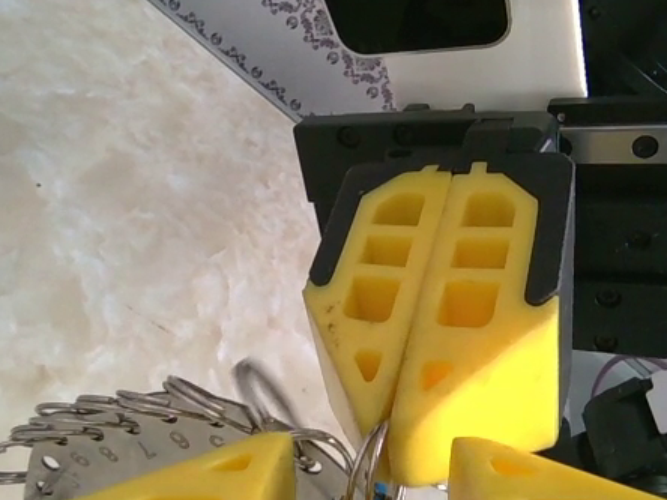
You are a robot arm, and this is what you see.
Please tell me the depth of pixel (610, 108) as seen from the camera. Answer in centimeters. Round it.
It's 14 centimeters away.

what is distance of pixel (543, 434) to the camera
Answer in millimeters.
The camera is 109 millimeters from pixel (543, 434).

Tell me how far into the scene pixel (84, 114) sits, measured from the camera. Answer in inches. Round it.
It's about 18 inches away.

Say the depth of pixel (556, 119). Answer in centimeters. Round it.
14 centimeters, roughly.

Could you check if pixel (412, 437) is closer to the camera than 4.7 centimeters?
no

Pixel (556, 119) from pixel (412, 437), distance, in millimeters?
Roughly 85 millimeters in a straight line.

